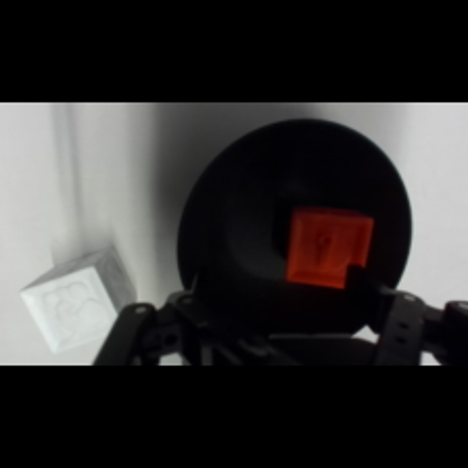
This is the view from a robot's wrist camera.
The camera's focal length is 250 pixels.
Which side of the white cube at pixel x=78, y=301, left or right in the camera view, faces away from the red cube at pixel x=329, y=247?
Answer:
Left
If this photo were flipped vertically, which side of the white cube at pixel x=78, y=301 would the red cube at pixel x=329, y=247 appear on, right or left?
Answer:
Right
